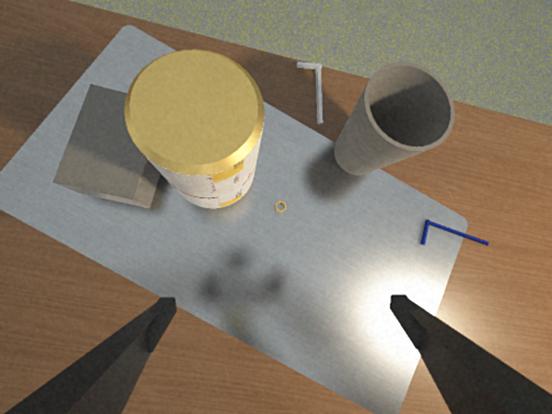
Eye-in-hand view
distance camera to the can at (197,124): 0.14 m
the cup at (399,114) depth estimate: 0.23 m
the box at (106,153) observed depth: 0.21 m
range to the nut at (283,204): 0.25 m
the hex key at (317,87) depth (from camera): 0.28 m
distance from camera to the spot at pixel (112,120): 0.21 m
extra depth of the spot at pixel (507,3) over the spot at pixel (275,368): 1.30 m
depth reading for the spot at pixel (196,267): 0.23 m
